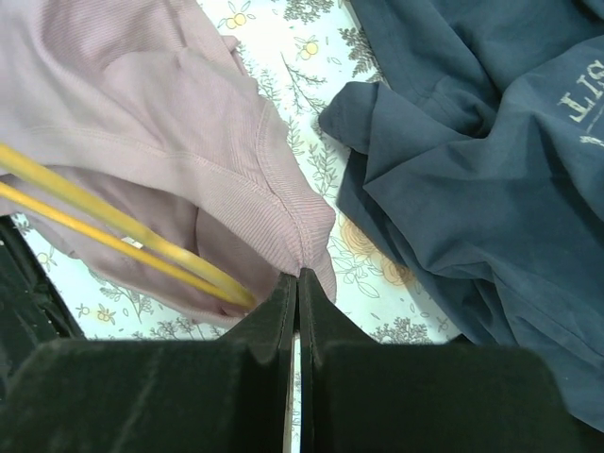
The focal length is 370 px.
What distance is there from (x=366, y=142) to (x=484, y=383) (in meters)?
0.236

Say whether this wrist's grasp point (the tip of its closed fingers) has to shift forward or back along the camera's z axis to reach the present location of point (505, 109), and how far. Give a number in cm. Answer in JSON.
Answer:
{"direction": "forward", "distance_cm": 3.6}

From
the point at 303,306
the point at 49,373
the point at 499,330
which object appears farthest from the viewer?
the point at 499,330

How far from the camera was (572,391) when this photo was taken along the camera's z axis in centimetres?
20.1

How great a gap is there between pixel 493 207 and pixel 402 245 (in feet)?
0.238

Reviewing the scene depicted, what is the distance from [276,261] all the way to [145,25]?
0.226 metres

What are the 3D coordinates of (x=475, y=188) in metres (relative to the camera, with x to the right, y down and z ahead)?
(0.101, -0.025, 0.216)

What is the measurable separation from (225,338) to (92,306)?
0.837ft

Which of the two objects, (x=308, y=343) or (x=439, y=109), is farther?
(x=439, y=109)

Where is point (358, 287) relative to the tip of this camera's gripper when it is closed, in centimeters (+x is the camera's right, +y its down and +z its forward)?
(4.7, 2.7, 15.4)

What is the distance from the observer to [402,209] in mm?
253

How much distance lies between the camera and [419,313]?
307 millimetres

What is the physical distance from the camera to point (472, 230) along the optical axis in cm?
23.5

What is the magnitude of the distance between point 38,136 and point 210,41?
0.436ft

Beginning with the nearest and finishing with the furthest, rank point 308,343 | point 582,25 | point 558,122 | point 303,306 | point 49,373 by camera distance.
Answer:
point 49,373 → point 308,343 → point 303,306 → point 558,122 → point 582,25

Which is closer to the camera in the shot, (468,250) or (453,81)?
(468,250)

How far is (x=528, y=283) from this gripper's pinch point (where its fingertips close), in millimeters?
129

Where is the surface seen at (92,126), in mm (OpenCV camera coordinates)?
(-127, -63, 223)

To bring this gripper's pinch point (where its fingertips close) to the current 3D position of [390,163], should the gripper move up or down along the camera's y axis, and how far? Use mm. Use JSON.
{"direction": "up", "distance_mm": 64}

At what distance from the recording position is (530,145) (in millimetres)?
187

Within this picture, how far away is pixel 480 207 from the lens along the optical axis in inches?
8.86

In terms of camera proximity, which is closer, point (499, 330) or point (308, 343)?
point (308, 343)

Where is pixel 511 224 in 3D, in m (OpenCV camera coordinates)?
(0.126, -0.004, 0.221)

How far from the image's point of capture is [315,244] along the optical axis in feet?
0.500

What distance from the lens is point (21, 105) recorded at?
0.750 ft

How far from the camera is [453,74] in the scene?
28.6cm
